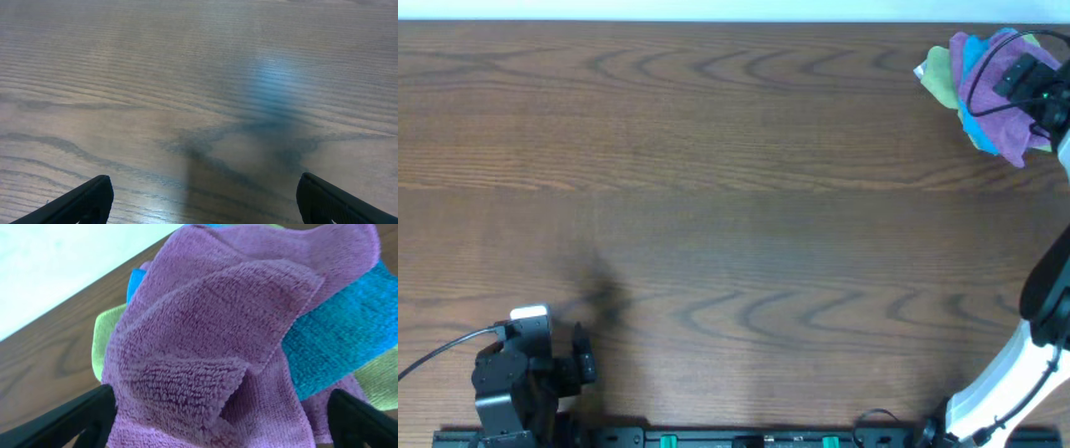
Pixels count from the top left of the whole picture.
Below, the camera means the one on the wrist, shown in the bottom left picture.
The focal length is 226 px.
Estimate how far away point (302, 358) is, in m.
0.137
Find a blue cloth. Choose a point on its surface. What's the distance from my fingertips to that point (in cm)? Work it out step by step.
Where the fingertips would meet: at (219, 404), depth ≈ 9.5 cm
Blue cloth: at (354, 330), depth ≈ 13.5 cm
Ahead = object depth - fingertip depth = 13.5 - 9.5 = 4.0 cm
Right of the fingertips ≈ 8.1 cm
Down from the fingertips ≈ -3.0 cm
Total distance = sqrt(ahead^2 + right^2 + down^2) = sqrt(4.0^2 + 8.1^2 + (-3.0)^2) = 9.5 cm
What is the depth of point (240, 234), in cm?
17.9
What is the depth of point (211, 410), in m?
0.092
